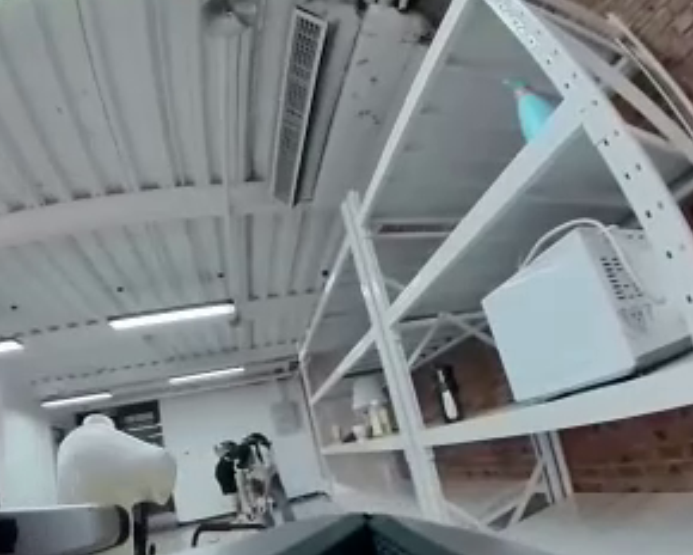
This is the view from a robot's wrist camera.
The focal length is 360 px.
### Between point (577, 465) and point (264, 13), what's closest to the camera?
point (577, 465)

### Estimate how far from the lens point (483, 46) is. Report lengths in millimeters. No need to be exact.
796 mm

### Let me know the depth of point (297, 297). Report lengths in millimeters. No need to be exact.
4301 mm

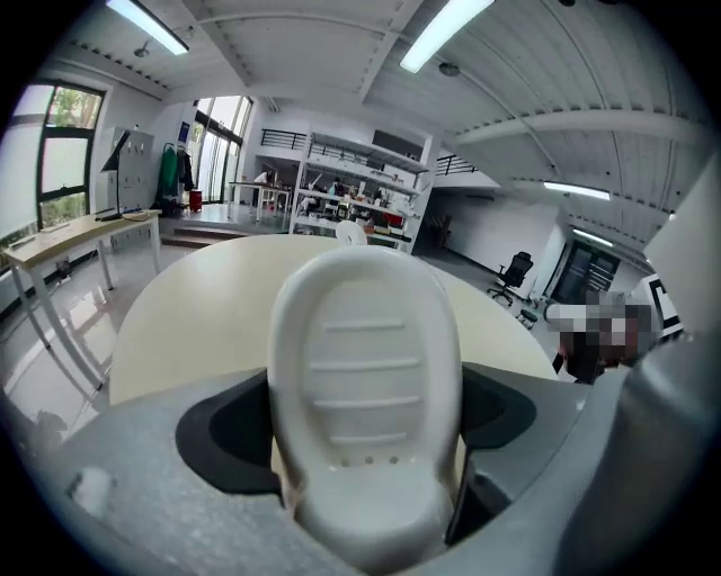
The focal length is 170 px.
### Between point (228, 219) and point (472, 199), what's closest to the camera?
point (228, 219)

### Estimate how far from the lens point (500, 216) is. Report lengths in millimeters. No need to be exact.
4027 mm

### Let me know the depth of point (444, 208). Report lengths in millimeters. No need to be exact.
5985 mm

